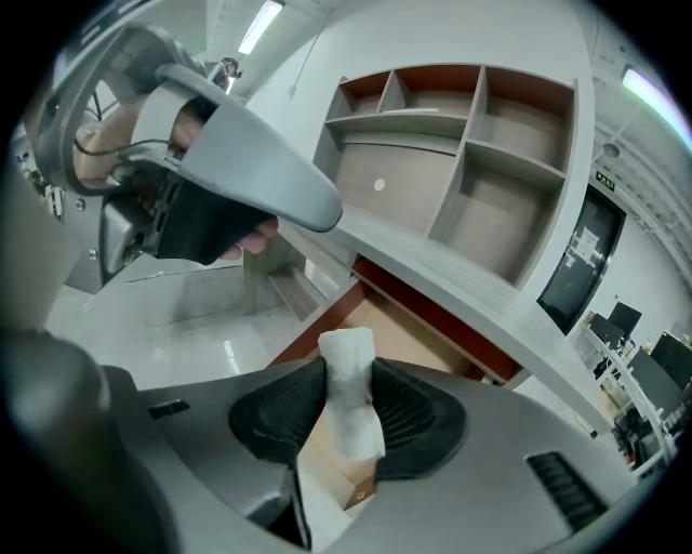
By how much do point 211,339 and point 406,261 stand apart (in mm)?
925

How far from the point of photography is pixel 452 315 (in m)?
0.135

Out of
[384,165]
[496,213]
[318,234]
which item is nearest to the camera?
[318,234]

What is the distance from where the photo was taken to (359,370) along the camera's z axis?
0.092 metres

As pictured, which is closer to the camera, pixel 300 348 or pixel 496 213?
pixel 300 348

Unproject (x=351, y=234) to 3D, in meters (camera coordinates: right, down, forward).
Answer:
(0.002, -0.040, 0.146)

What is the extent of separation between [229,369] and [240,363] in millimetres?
56

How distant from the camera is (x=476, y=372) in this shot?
135mm

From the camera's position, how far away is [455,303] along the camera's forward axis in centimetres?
8.9

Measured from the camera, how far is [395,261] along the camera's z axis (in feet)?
0.381

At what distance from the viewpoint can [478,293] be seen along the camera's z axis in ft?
0.375

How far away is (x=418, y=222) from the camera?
518 millimetres

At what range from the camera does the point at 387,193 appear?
0.579m

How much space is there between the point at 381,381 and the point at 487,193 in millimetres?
550

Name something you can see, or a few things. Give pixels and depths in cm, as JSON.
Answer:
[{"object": "small white wad", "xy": [349, 384], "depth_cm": 9.0}]

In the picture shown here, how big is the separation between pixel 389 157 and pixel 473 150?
1.079ft

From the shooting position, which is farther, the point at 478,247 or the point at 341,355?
the point at 478,247

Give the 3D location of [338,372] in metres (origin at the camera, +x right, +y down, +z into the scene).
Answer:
(-0.007, 0.058, 0.092)
